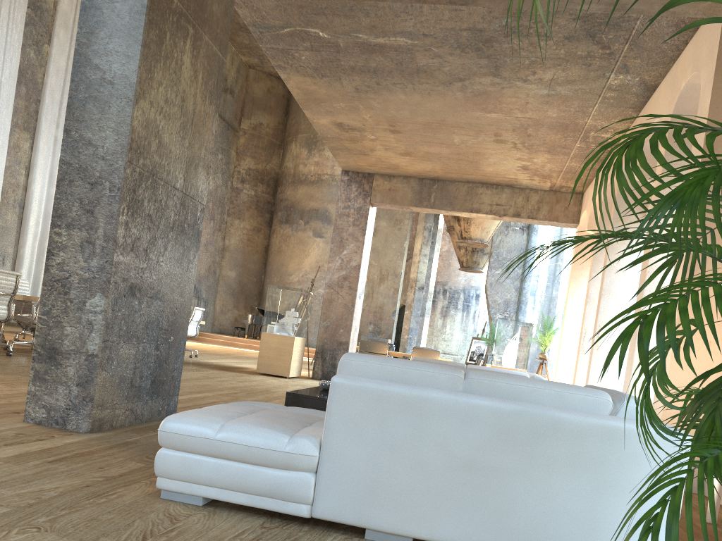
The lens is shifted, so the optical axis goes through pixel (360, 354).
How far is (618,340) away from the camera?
4.05 ft

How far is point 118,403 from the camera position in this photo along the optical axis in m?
3.94

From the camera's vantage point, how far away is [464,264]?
65.6ft

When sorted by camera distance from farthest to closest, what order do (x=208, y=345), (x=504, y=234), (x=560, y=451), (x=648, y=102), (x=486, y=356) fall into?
1. (x=208, y=345)
2. (x=486, y=356)
3. (x=504, y=234)
4. (x=648, y=102)
5. (x=560, y=451)

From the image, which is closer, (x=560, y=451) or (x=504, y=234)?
(x=560, y=451)

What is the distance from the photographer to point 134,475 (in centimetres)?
289

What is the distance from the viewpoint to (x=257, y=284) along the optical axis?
2715 cm

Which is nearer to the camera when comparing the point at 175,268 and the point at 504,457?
the point at 504,457

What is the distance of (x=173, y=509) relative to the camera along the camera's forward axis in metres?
2.46

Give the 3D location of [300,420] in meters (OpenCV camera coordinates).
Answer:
(-0.28, 0.31, 2.88)

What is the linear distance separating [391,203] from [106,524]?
9.65 m

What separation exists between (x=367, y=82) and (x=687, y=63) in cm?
342

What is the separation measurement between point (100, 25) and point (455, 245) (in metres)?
17.1

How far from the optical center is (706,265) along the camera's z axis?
15.5 ft

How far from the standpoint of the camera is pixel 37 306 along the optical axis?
26.1 ft

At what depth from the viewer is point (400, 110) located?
8.09 metres

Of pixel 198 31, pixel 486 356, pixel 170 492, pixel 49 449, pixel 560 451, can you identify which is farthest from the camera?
pixel 486 356

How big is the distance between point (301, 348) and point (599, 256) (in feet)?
16.8

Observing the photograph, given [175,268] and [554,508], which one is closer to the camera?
[554,508]

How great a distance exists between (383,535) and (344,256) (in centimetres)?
920

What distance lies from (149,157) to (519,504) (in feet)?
10.0

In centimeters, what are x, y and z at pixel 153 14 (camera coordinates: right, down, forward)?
(-124, -203, 370)

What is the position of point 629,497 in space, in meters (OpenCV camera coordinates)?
(0.98, 0.52, 2.26)
